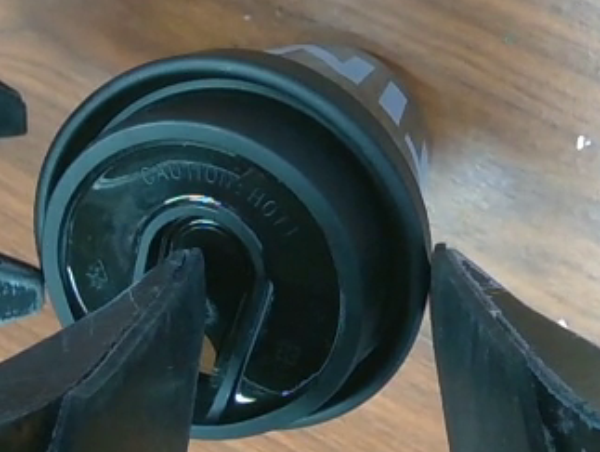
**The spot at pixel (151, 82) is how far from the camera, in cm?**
It's roughly 15.0 cm from the lens.

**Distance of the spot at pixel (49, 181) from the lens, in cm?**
The spot at pixel (49, 181) sits about 16.3 cm away.

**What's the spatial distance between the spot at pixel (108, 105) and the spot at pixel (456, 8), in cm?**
About 11.3 cm, straight-line.

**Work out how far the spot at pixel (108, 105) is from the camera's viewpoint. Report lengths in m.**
Looks like 0.154 m.

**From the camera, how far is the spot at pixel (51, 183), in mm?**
It's roughly 163 mm from the lens.

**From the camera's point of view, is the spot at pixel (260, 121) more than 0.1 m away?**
Yes.

